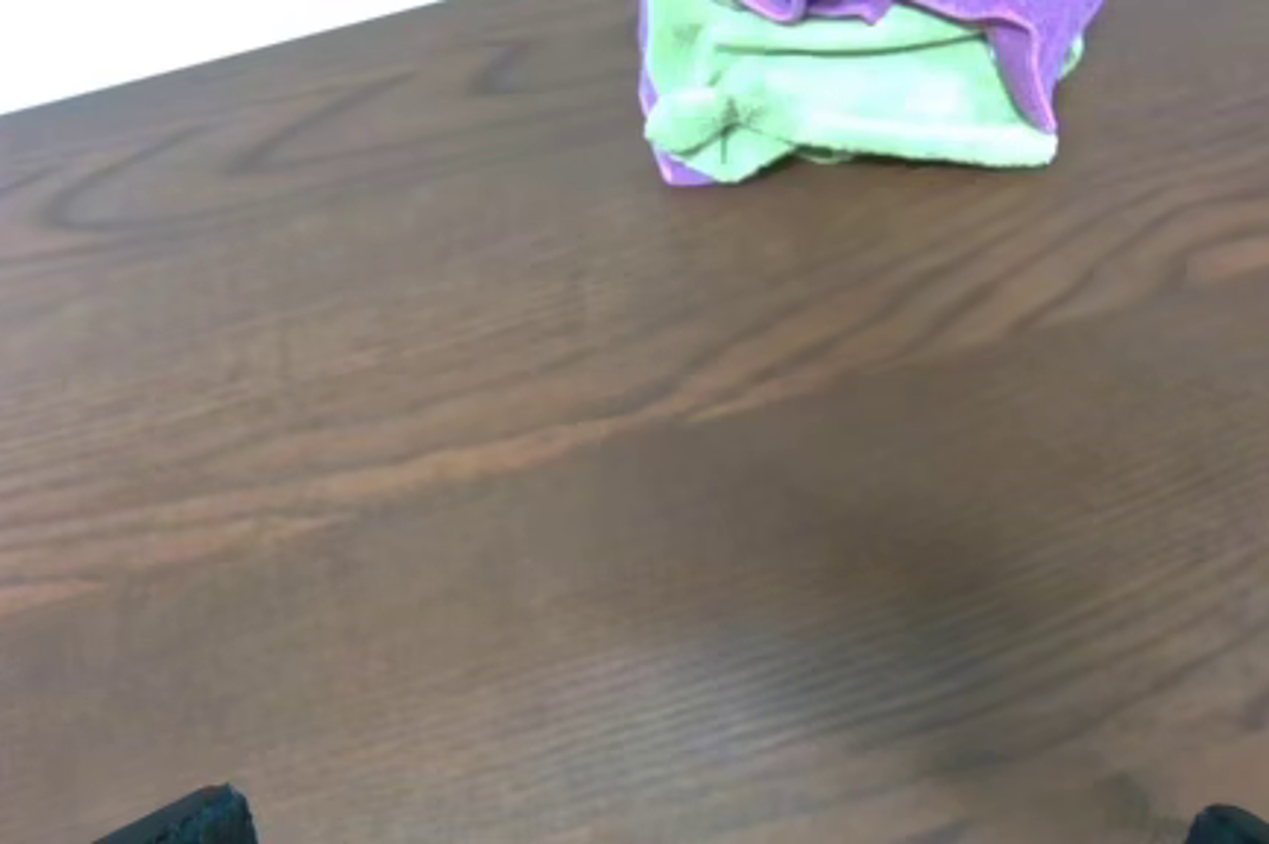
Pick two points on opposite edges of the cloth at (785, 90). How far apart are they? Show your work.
Physical span ~ 16.3 cm
Endpoints: (643, 90), (1003, 90)
Span in the image = 1003 - 643 = 360 px
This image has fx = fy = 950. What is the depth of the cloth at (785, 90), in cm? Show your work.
Depth = focal length * physical span / span in the image = 950 * 16.3 / 360 = 43.0 cm
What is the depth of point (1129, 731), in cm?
31.5
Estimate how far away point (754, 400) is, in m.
0.396
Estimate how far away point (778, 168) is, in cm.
46.1
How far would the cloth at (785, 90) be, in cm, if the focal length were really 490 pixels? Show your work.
Depth = focal length * physical span / span in the image = 490 * 16.3 / 360 = 22.2 cm
